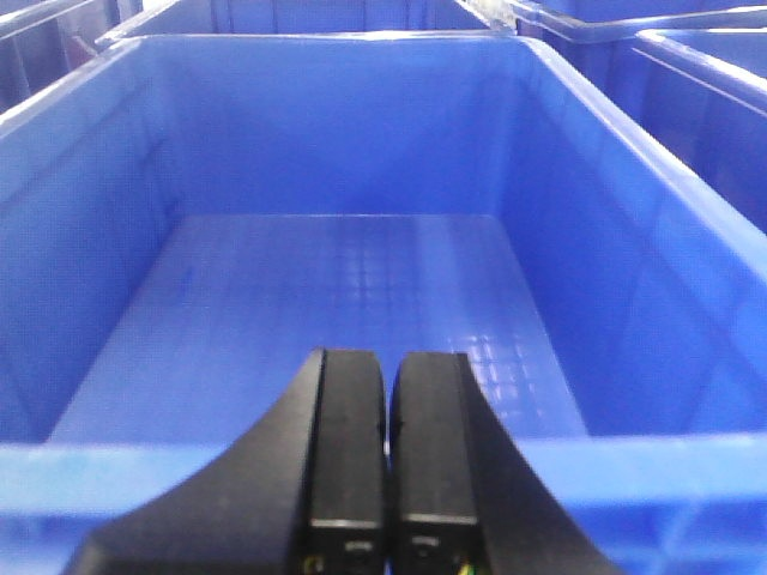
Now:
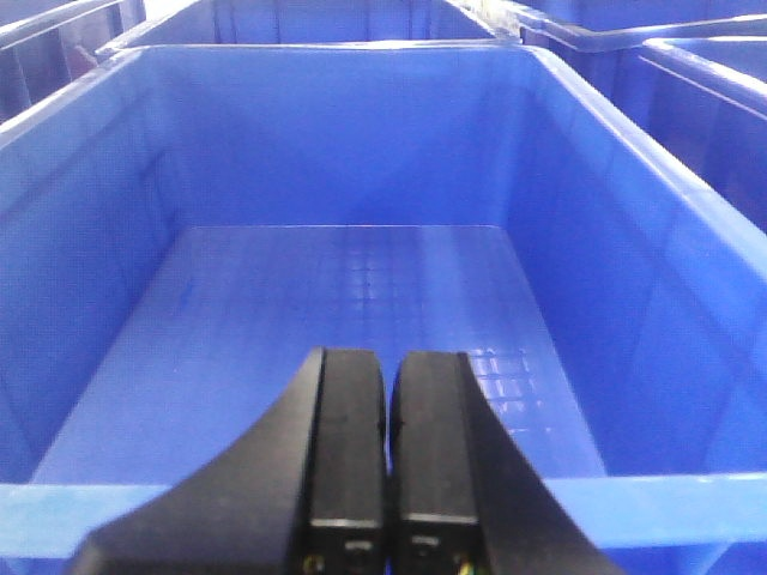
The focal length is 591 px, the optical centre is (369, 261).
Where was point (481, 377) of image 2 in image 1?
[475, 363]
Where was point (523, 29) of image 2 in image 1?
[518, 20]
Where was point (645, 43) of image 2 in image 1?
[638, 35]
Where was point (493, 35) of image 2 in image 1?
[488, 26]
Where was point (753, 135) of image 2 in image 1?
[741, 125]
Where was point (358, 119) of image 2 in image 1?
[355, 109]
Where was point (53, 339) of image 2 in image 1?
[56, 323]
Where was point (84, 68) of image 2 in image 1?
[82, 58]
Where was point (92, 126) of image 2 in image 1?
[93, 114]
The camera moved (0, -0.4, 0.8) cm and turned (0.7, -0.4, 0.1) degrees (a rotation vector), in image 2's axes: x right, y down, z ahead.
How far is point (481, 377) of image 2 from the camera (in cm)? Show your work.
In image 1: (475, 363)
Lens distortion: small
Corrected for the turn = (475, 363) rotated by (-0.7, 0.4, -0.1) degrees = (480, 370)
Parallax in y = 370 − 377 = -7 px, too small to triangulate
Estimated depth ≈ 36.9 cm
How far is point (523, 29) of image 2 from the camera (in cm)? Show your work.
In image 1: (518, 20)
Lens distortion: small
Corrected for the turn = (518, 20) rotated by (-0.7, 0.4, -0.1) degrees = (521, 28)
Parallax in x = 521 − 523 = -2 px, too small to triangulate
Estimated depth ≈ 67.5 cm
